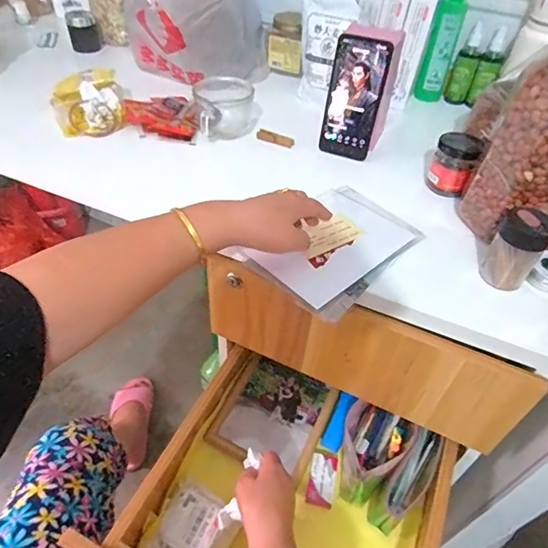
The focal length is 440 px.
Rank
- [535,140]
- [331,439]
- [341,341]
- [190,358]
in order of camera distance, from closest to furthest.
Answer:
1. [535,140]
2. [341,341]
3. [331,439]
4. [190,358]

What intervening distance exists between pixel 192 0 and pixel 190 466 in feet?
2.288

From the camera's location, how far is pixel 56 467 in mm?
610

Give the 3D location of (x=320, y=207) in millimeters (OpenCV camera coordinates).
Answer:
(53, -75, 497)

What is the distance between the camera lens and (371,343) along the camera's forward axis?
50.5 centimetres

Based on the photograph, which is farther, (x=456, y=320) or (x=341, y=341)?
(x=341, y=341)

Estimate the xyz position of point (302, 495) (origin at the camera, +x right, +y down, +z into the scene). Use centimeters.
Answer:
(4.1, 31.3, 61.4)

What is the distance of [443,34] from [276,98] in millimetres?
314

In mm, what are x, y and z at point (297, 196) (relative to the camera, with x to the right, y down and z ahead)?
(26, -88, 489)

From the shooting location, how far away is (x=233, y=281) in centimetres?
54.7

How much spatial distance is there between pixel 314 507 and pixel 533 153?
52.0 cm

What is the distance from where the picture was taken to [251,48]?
2.741ft

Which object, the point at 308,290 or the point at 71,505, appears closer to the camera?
the point at 308,290

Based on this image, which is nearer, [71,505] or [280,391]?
[71,505]

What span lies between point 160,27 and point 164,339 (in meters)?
0.828

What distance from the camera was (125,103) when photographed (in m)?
0.724

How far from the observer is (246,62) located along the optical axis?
31.86 inches

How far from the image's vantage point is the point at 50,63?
90.4cm

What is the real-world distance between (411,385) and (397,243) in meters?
0.172

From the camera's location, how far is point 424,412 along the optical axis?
1.777 feet

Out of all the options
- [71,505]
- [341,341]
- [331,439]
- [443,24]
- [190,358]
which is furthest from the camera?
[190,358]

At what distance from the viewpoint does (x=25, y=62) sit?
90.3cm

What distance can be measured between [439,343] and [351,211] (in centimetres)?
20.7
